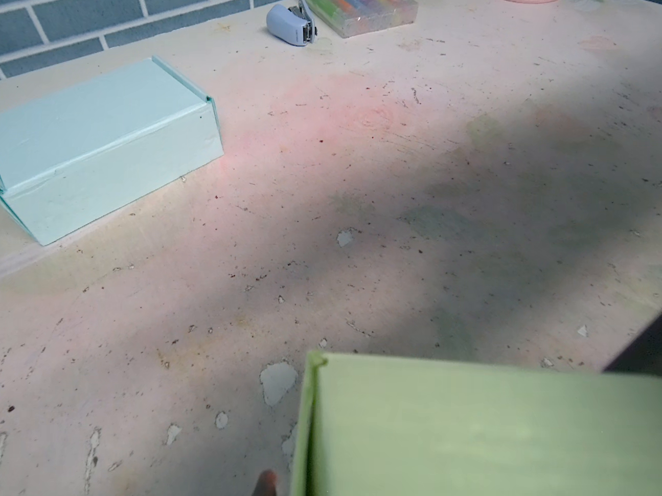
Under 300 mm from the camera, the spot at (74, 317)?

yes

Which is nearer to the camera, would you say: the spot at (384, 128) or the spot at (455, 80)?

spot at (384, 128)

I need to know which of the spot at (354, 94) and the spot at (261, 402) is farther from the camera.

spot at (354, 94)

The spot at (407, 280) further away than the spot at (552, 96)?

no

